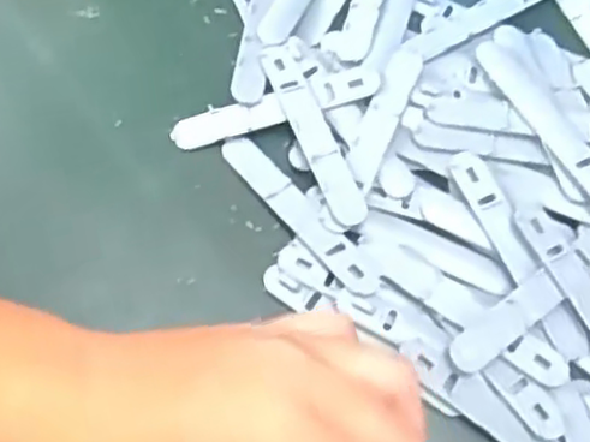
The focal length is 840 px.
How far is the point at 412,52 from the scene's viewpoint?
0.395 meters

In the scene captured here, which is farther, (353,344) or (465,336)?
(465,336)

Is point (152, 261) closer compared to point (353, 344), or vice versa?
point (353, 344)

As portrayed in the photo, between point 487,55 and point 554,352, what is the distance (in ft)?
0.465

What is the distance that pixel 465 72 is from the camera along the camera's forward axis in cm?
39.4

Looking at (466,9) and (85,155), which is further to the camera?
(466,9)

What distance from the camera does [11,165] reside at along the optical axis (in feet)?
1.249

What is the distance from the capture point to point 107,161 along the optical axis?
0.374m

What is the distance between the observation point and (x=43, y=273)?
1.172 ft

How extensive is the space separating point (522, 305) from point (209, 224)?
0.134 metres

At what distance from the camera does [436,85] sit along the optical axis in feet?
1.268

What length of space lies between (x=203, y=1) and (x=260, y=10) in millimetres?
32

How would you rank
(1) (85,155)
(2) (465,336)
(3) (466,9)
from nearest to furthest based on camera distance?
(2) (465,336) → (1) (85,155) → (3) (466,9)

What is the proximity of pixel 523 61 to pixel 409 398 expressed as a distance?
0.589 ft

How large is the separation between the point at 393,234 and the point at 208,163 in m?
0.088

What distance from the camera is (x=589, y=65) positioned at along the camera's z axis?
1.308ft

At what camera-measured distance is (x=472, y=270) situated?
1.171ft

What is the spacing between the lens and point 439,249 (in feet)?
1.181

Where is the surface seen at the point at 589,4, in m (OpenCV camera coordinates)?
(0.144, -0.107, 0.416)

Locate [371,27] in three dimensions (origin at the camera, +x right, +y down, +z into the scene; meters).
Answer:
(0.037, -0.094, 0.405)

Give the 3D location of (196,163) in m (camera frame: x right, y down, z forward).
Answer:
(-0.044, -0.026, 0.376)

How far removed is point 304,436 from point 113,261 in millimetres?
140

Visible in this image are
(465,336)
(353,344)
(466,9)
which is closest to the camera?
(353,344)
